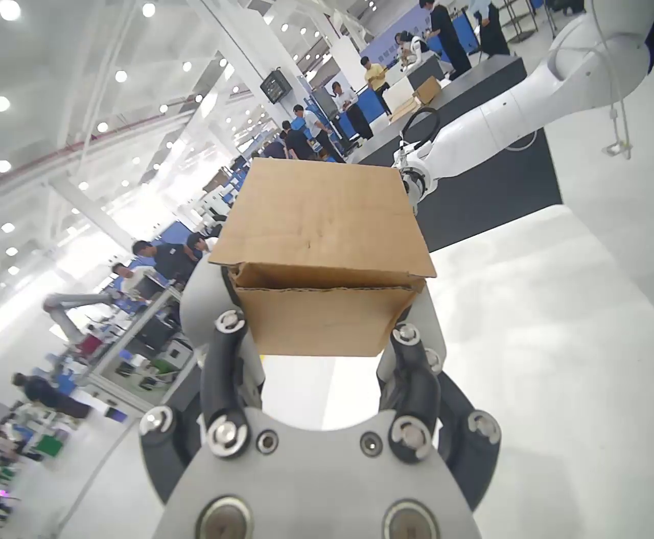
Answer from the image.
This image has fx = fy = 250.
<question>Farther one, the spot at pixel <110, 88> or the spot at pixel <79, 42>?</question>
<answer>the spot at pixel <110, 88></answer>
<question>Quick check: how far is the spot at pixel <110, 88> from the carton at <317, 224>?</question>
<answer>8.57 m</answer>
<question>Would you say the carton at <317, 224> is behind the spot at pixel <278, 116>, depth-wise, from the camera's view?</question>
<answer>no</answer>
<question>Say which is more distant from the camera: the spot at pixel <484, 499> or the spot at pixel <165, 397>.</question>
<answer>the spot at pixel <165, 397></answer>
<question>Is the spot at pixel <249, 19> less than 9.7 m away from where the picture was taken?</question>
<answer>yes</answer>
<question>The spot at pixel <391, 149>: more than 0.68 m from the lens or not?</question>
<answer>yes</answer>
<question>Please estimate how far the spot at pixel <391, 149> lies from the spot at pixel <79, 42>.</question>
<answer>6.76 m</answer>
